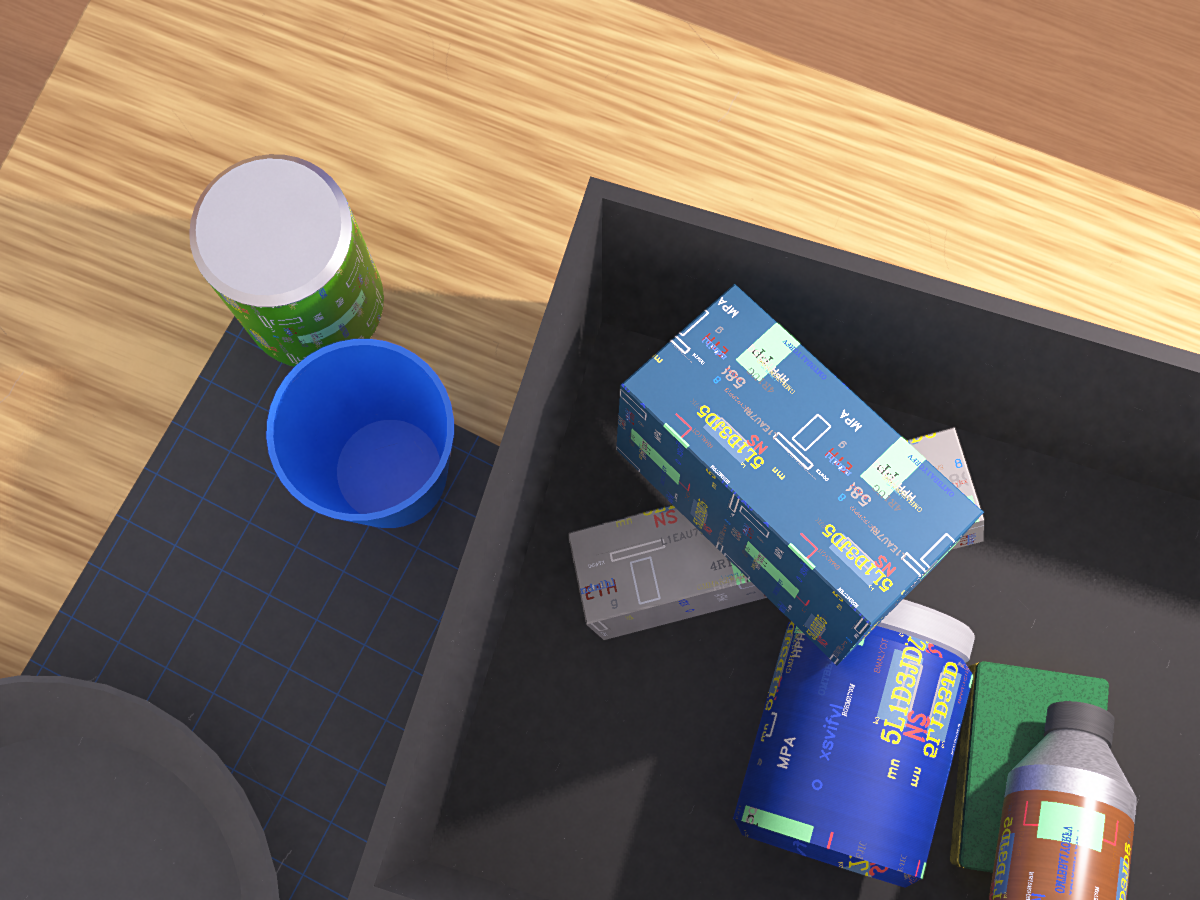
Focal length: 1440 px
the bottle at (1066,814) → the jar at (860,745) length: 9 centimeters
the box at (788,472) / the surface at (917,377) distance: 14 centimeters
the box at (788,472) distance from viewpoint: 58 centimeters
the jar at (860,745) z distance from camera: 62 centimeters
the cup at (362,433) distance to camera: 74 centimeters
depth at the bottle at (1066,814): 62 centimeters
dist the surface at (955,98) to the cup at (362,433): 104 centimeters
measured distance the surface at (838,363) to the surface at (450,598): 25 centimeters
